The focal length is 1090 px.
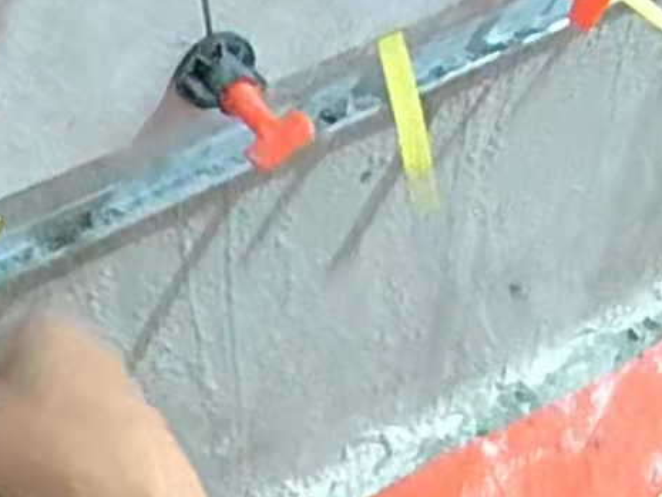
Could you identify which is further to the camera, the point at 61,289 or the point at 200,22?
the point at 61,289

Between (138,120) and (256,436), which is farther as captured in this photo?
(256,436)

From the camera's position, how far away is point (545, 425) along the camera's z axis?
77.5 cm

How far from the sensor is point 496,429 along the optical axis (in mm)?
781

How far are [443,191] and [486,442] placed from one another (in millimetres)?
235

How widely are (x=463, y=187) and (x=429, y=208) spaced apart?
2.7 cm

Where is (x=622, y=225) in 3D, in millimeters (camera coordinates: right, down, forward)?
(203, -16, 760)

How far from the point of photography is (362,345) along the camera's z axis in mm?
659

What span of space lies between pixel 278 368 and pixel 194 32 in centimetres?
26.6

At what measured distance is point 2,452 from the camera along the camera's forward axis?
315 mm

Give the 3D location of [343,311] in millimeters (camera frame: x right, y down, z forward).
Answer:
(7, 36, 630)

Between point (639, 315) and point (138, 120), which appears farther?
point (639, 315)

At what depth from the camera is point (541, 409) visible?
0.780 m

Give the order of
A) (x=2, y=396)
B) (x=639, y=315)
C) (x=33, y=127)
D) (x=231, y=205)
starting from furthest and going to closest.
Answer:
(x=639, y=315) > (x=231, y=205) > (x=33, y=127) > (x=2, y=396)

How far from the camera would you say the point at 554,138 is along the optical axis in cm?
63.8

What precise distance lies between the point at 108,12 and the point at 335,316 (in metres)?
0.284

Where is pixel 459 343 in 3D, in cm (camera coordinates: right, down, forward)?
(8.5, 6.3, 72.3)

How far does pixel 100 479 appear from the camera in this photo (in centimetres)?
31.1

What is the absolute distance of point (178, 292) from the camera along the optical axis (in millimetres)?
542

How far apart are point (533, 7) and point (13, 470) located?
1.150 ft

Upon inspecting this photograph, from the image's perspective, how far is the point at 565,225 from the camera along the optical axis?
28.17 inches

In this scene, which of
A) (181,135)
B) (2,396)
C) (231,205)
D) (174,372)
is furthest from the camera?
(174,372)

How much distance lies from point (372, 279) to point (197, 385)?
0.381ft
